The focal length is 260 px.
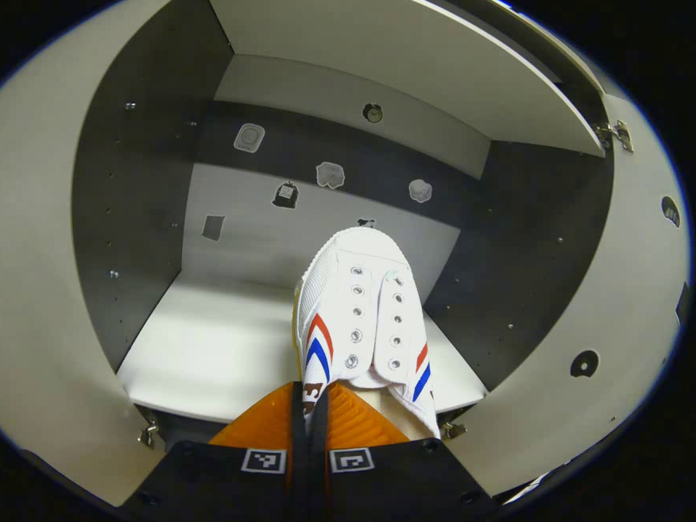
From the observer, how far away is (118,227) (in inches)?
5.52

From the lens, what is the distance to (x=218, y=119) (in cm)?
26.5

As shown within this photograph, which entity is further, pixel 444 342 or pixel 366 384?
pixel 444 342

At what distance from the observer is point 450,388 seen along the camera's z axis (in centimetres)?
31.0

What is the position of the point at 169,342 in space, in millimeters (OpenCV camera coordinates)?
(-194, 106, 217)

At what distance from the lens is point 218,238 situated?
0.347m

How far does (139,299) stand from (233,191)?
0.686ft

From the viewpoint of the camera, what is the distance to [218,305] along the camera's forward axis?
316mm

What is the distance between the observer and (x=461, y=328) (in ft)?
1.362

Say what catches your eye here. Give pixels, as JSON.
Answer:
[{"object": "white shoe", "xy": [360, 315]}]

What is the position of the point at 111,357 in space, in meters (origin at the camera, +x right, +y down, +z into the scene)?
(-0.209, 0.103, 0.138)

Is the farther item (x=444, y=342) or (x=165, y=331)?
(x=444, y=342)

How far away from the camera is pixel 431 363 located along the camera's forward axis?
0.350 m

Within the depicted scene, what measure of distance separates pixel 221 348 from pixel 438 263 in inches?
17.35

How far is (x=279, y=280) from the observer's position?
0.425 meters

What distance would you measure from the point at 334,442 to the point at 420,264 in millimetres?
464

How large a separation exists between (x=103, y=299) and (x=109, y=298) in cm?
1.0

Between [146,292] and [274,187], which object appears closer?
[146,292]
